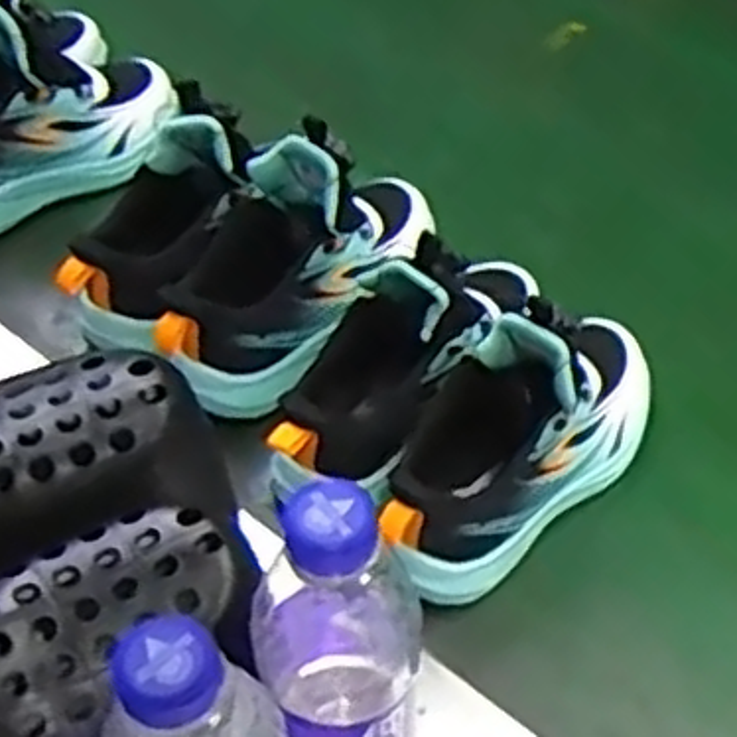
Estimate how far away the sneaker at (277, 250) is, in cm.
69.5
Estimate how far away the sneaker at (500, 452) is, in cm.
63.2
